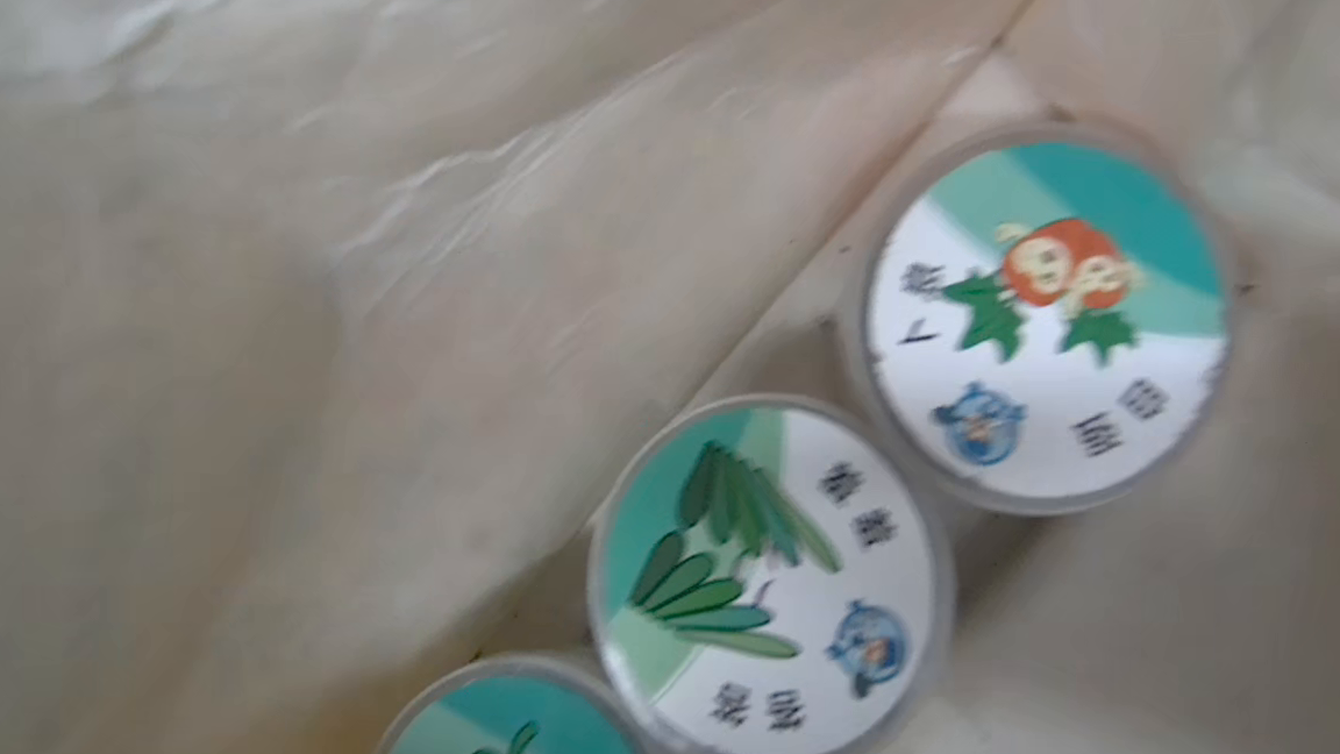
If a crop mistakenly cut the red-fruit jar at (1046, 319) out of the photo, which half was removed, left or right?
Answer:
right
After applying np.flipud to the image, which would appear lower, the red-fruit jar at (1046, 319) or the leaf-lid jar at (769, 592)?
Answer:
the red-fruit jar
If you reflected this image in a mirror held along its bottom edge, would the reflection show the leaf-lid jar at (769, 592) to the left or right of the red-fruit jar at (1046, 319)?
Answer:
left
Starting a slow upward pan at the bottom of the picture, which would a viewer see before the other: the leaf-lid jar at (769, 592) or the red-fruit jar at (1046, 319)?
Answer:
the leaf-lid jar
